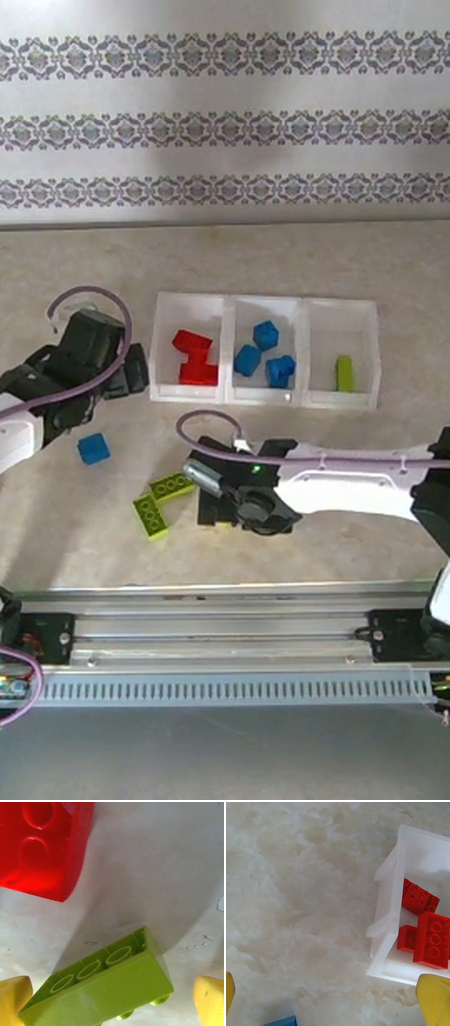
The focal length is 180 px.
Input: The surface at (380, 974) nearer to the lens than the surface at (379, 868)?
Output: yes
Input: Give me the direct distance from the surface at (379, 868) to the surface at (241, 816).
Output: 23.6 cm
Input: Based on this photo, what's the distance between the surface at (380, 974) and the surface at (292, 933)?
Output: 12.2 cm
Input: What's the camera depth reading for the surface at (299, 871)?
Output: 27.4 cm
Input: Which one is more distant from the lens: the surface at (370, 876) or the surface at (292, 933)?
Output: the surface at (370, 876)
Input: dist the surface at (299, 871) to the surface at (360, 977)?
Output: 17.4 cm
